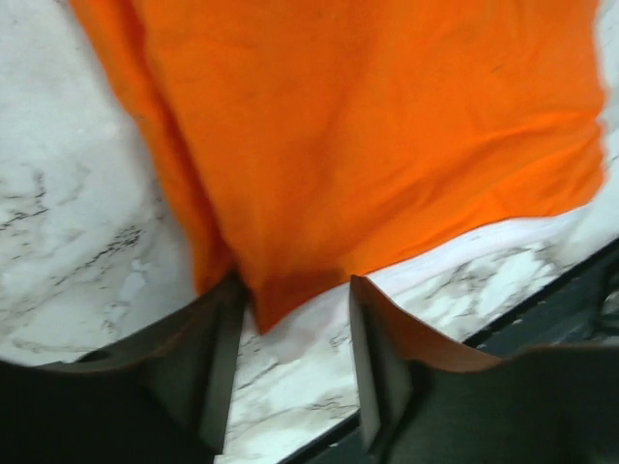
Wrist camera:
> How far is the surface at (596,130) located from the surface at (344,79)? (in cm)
14.9
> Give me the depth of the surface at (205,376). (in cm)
9.4
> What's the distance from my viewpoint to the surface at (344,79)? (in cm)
12.9
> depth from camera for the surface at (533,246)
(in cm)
24.4
